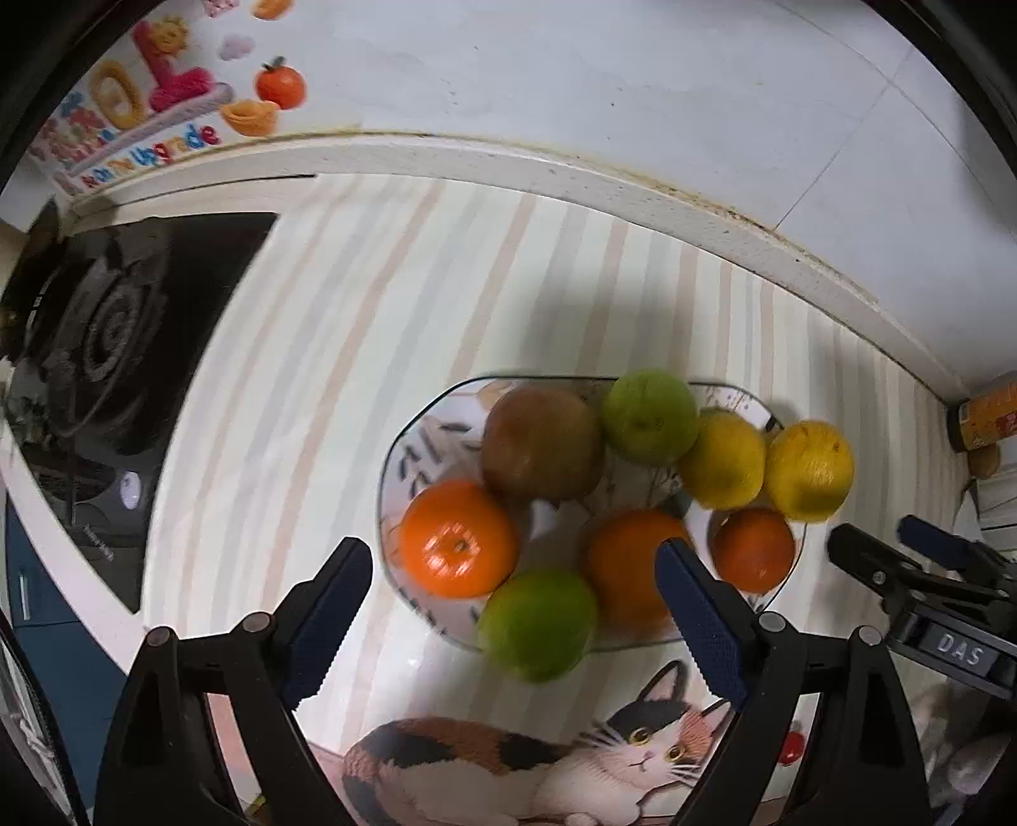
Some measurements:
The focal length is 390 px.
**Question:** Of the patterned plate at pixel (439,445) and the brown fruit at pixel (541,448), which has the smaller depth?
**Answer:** the brown fruit

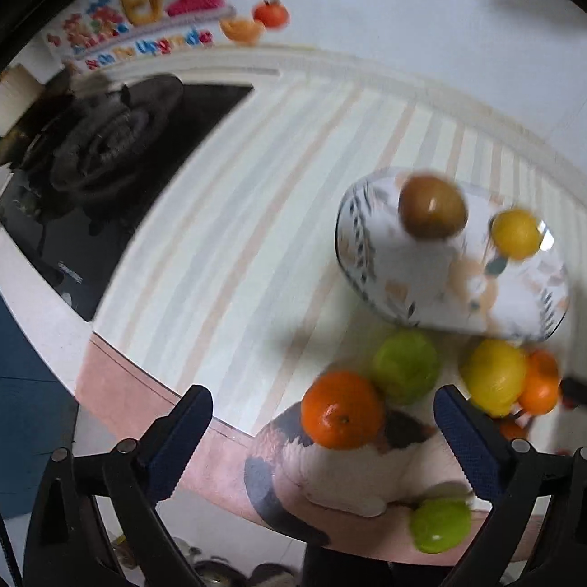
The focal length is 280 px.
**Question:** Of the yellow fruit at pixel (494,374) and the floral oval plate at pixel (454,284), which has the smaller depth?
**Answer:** the yellow fruit

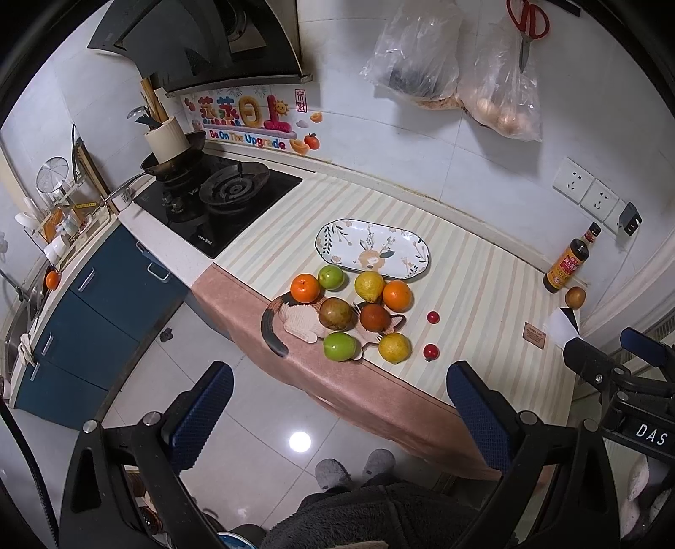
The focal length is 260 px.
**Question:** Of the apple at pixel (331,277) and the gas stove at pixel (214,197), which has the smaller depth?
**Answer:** the apple

